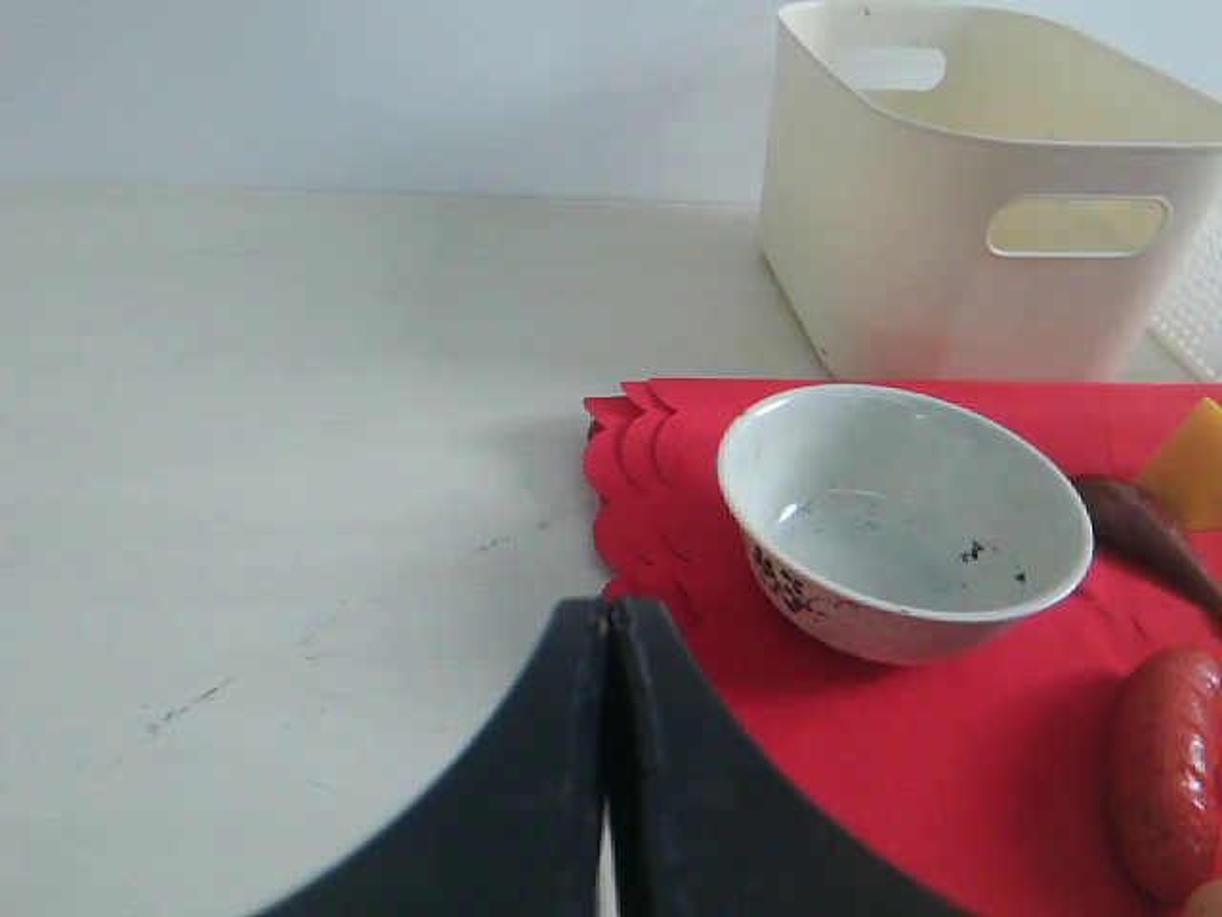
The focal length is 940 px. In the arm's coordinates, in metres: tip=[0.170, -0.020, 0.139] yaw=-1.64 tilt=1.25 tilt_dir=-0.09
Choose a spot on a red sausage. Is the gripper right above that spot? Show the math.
Red sausage: at (1165, 746)
Going straight down, the gripper lands: below the image
Error right in the image ≈ 0.167 m
Error up in the image ≈ 0.081 m
Image right, in the arm's axes = (cos(yaw), sin(yaw)) = (cos(-1.64), sin(-1.64)) = (-0.069, -0.998)
Image up, in the arm's axes = (-sin(yaw), cos(yaw)) = (0.998, -0.069)
Move = error right × image right + error up × image up = 0.167 × (-0.069, -0.998) + 0.081 × (0.998, -0.069) = (0.069, -0.172) m
Target = tip + move = (0.170, -0.020) + (0.069, -0.172) = (0.239, -0.192) m
Distance to move = √(0.069² + (-0.172)²) = 0.185 m
Lined up (within 0.02 m)? 0.185 ≥ 0.02, so no
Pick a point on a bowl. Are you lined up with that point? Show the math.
Bowl: at (905, 524)
Going straight down, the gripper lands: below the image
Error right in the image ≈ 0.124 m
Error up in the image ≈ 0.188 m
Image right, in the arm's axes = (cos(yaw), sin(yaw)) = (cos(-1.64), sin(-1.64)) = (-0.069, -0.998)
Image up, in the arm's axes = (-sin(yaw), cos(yaw)) = (0.998, -0.069)
Move = error right × image right + error up × image up = 0.124 × (-0.069, -0.998) + 0.188 × (0.998, -0.069) = (0.179, -0.137) m
Target = tip + move = (0.170, -0.020) + (0.179, -0.137) = (0.349, -0.157) m
Distance to move = √(0.179² + (-0.137)²) = 0.225 m
Lined up (within 0.02 m)? 0.225 ≥ 0.02, so no
